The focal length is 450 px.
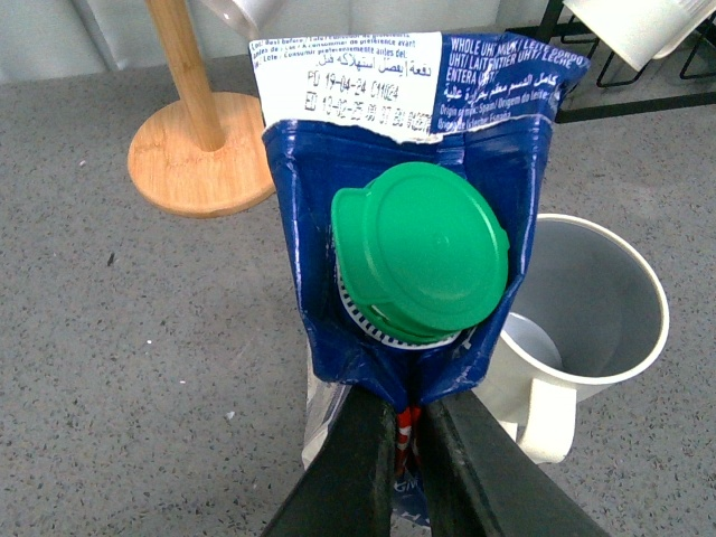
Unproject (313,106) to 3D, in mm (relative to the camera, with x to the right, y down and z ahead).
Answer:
(-8, -32, 84)

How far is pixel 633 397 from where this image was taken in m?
0.260

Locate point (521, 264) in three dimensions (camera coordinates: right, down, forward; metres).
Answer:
(0.029, -0.002, 0.079)

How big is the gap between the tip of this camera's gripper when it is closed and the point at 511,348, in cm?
8.7

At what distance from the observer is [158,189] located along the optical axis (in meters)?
0.320

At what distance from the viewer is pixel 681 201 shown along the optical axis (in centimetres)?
34.5

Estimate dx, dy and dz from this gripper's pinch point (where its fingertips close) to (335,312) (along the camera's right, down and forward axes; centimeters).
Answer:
(-1.4, -1.2, -2.1)

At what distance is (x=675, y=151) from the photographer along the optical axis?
376mm

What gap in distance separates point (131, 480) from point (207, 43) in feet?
1.212

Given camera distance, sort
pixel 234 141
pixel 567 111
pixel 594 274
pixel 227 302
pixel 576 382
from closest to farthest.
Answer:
pixel 576 382, pixel 594 274, pixel 227 302, pixel 234 141, pixel 567 111

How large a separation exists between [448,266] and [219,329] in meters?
0.227

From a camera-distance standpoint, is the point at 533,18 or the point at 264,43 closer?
the point at 264,43

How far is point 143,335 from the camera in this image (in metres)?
0.271

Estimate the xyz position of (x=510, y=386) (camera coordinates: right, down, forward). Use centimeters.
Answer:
(6.6, 4.8, 19.3)

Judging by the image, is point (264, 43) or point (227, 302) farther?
point (227, 302)

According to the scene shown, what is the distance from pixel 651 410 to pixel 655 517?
0.057m

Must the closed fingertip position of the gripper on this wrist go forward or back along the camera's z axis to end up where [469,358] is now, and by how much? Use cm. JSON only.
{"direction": "back", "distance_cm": 2.4}

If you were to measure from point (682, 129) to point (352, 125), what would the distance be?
1.423 ft

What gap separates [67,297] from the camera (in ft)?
0.930

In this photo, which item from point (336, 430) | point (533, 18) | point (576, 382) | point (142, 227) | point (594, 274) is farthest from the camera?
point (533, 18)

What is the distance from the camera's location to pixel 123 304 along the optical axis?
0.924ft

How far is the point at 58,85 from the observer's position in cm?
39.7

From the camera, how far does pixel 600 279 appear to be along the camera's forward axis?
0.217 meters

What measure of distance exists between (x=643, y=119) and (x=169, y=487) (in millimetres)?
466

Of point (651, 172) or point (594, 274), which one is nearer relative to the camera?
point (594, 274)

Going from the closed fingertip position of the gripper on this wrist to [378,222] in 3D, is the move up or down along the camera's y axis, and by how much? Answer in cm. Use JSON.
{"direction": "up", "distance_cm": 2.7}

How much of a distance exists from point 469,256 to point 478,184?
21mm
